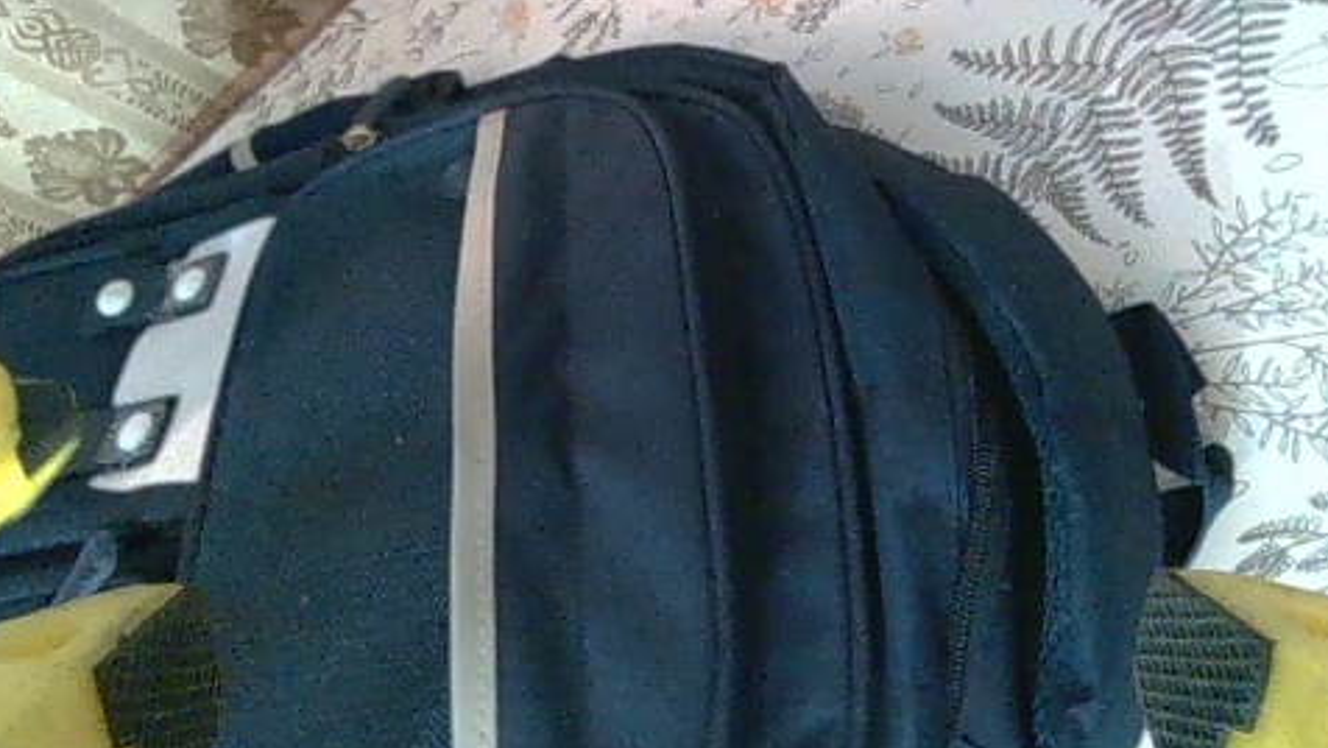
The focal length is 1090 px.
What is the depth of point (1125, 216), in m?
0.313
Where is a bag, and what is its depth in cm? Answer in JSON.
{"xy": [640, 461], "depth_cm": 26.2}
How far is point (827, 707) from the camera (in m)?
0.231
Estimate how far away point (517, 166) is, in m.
0.320
